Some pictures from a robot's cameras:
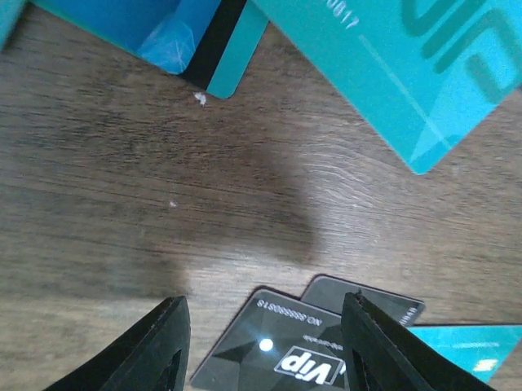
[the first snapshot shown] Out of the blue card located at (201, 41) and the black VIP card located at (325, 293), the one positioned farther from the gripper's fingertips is the blue card.
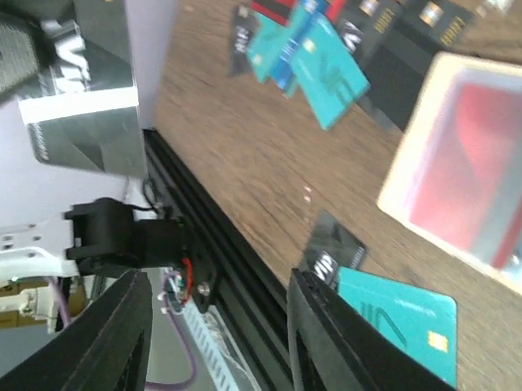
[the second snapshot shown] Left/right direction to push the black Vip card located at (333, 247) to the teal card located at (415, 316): right.
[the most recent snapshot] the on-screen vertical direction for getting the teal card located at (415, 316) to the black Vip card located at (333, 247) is up
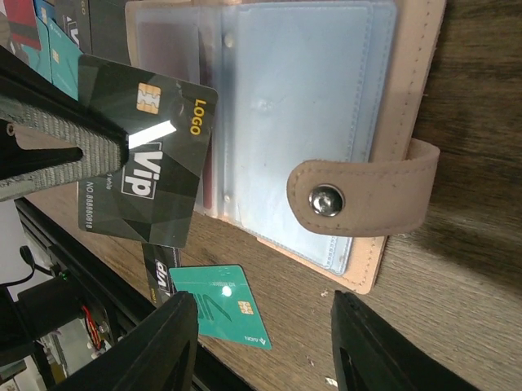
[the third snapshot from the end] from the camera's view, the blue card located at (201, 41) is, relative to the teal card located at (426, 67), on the left.
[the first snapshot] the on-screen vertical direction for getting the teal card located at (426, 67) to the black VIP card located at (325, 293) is down
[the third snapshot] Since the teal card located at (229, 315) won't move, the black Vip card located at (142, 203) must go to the right in the image to meet it.
